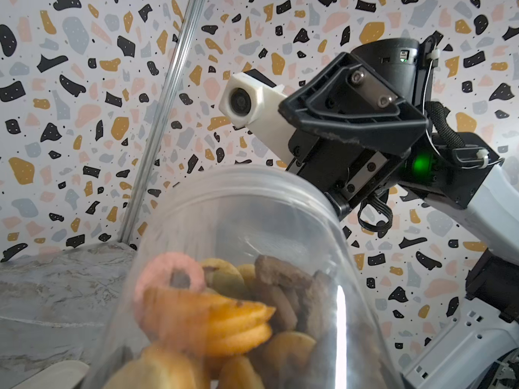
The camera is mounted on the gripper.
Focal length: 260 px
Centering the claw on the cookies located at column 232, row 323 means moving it 3 mm left and 45 mm up.
